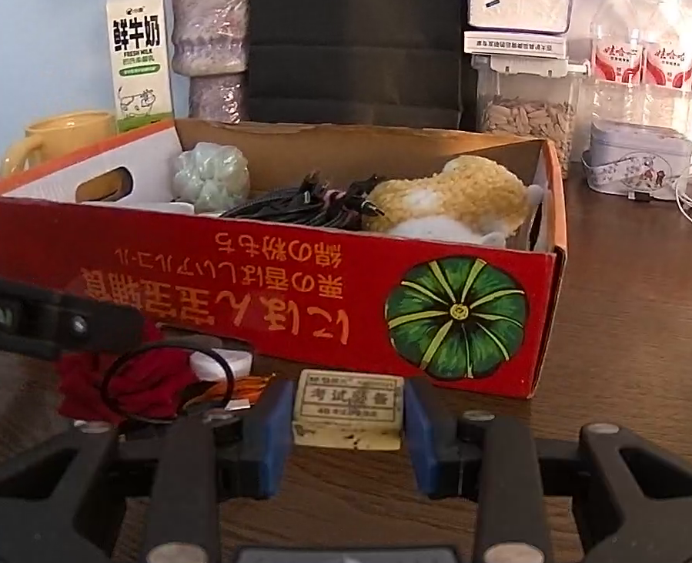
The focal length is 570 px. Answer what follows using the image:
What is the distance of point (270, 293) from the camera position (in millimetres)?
255

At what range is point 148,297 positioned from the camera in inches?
11.06

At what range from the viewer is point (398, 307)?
0.779 feet

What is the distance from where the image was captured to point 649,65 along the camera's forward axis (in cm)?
53.0

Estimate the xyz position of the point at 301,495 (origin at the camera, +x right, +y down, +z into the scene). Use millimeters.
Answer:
(-16, 77, 196)

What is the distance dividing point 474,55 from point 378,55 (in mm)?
110

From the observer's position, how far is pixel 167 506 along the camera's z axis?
0.067 m

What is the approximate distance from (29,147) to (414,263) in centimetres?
40.5

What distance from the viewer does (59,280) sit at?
0.301 m

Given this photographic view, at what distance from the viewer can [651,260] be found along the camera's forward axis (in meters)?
0.374

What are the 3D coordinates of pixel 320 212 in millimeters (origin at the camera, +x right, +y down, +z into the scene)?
(-14, -38, 318)

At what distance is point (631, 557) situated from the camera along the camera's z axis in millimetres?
54

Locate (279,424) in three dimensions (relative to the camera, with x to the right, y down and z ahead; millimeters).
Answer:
(-13, 28, 109)

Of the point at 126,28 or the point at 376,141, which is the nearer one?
the point at 376,141

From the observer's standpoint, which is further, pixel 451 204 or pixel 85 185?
pixel 85 185

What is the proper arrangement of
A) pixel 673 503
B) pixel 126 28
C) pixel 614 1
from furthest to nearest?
pixel 126 28
pixel 614 1
pixel 673 503

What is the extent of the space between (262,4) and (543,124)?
1.141 feet

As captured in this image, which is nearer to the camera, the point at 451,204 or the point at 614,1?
the point at 451,204

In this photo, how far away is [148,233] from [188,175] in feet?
0.630

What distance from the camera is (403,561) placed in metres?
0.058

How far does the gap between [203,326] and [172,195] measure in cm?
24.0

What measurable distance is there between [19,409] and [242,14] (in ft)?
1.814

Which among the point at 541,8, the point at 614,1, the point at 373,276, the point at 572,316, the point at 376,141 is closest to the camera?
the point at 373,276
